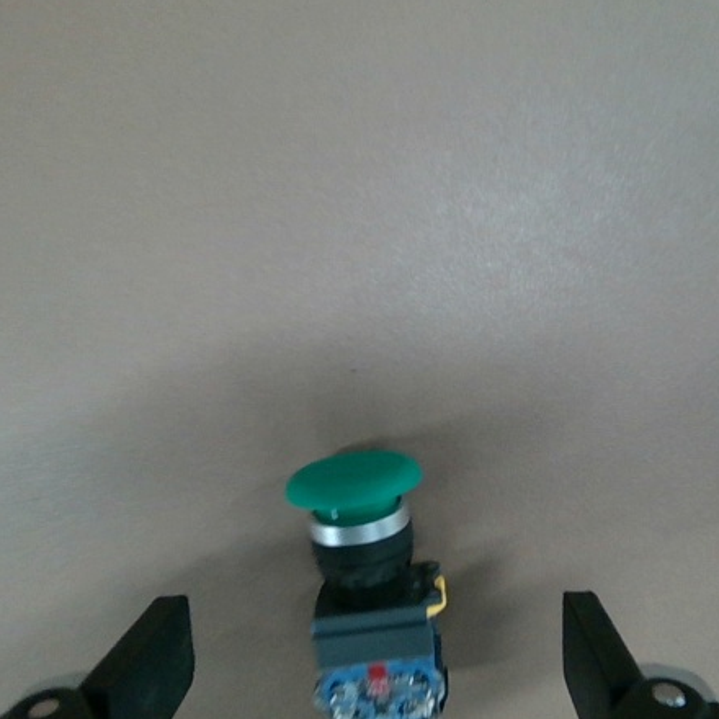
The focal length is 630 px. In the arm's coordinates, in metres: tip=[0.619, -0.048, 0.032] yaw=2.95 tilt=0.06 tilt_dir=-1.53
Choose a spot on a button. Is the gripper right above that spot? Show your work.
Button: pixel (370, 633)
Spot straight below the gripper: (382, 571)
Gap right in the image ≈ -0.005 m
Gap up in the image ≈ -0.017 m
Image right, in the arm's axes = (cos(yaw), sin(yaw)) = (cos(2.95), sin(2.95)) = (-0.982, 0.190)
Image up, in the arm's axes = (-sin(yaw), cos(yaw)) = (-0.190, -0.982)
Move = gap right · image right + gap up · image up = -0.005 · (-0.982, 0.190) + (-0.017) · (-0.190, -0.982) = (0.008, 0.016) m
Target = tip + move = (0.619, -0.048) + (0.008, 0.016) = (0.627, -0.032) m
Distance to move = √(0.008² + 0.016²) = 0.018 m
Lined up (within 0.02 m)? 0.018 < 0.02, so yes
